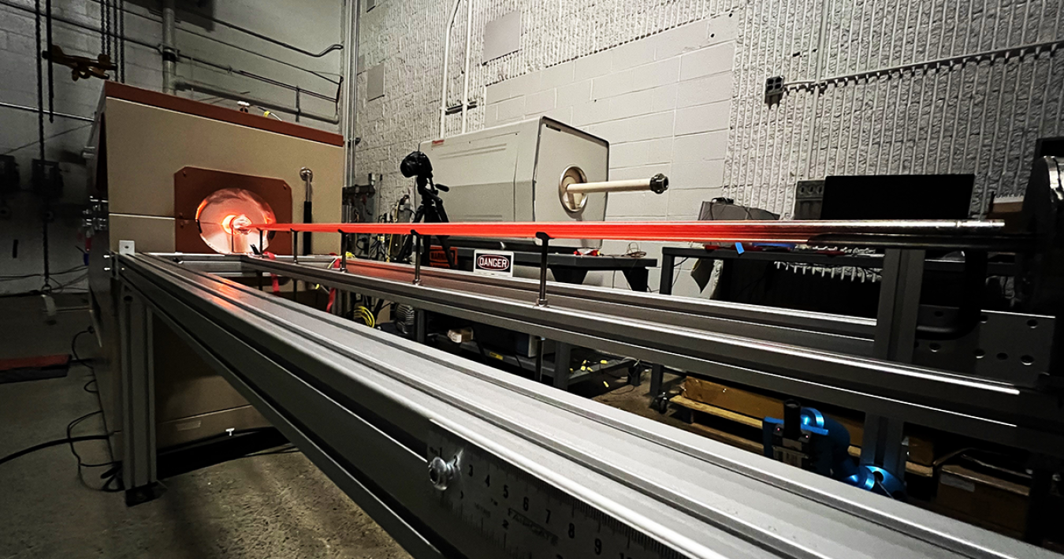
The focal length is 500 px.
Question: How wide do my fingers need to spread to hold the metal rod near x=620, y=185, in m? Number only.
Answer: 0.03

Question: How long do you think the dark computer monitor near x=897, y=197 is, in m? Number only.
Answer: 0.55

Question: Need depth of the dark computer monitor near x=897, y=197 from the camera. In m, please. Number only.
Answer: 1.90

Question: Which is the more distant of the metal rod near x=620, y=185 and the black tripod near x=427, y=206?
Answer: black tripod

